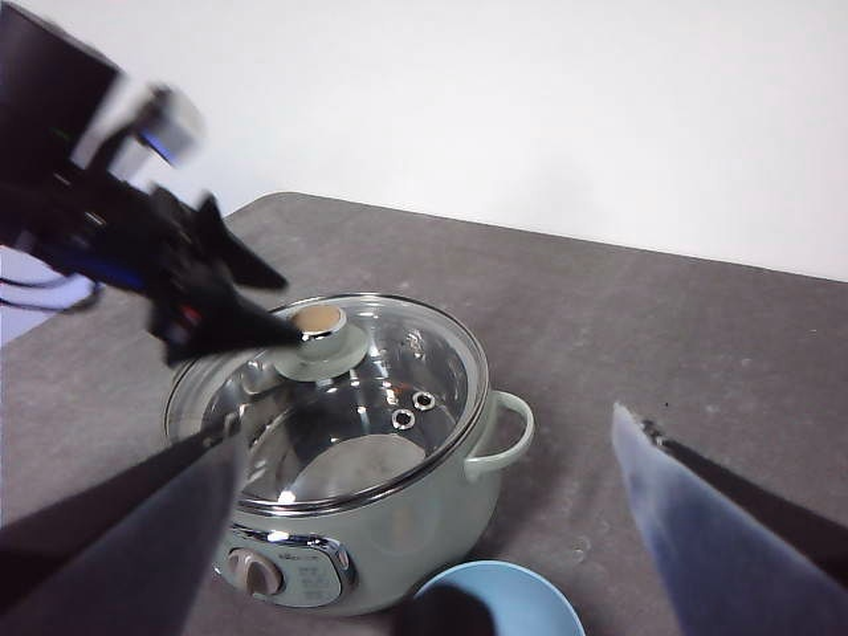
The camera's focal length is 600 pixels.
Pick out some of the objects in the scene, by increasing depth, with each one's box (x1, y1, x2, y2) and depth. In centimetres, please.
light blue bowl: [417, 560, 586, 636], 40.8 cm
glass pot lid: [164, 294, 488, 510], 54.0 cm
electric cooking pot: [164, 294, 534, 616], 54.3 cm

